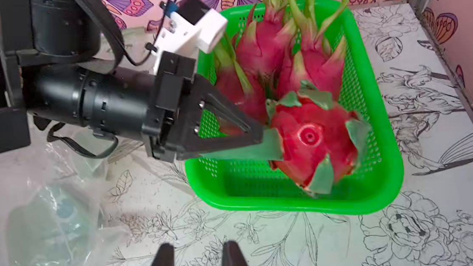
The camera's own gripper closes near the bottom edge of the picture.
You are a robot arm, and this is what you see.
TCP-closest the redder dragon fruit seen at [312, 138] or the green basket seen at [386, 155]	redder dragon fruit
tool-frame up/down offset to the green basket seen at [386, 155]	down 12.9 cm
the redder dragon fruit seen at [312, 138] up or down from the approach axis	down
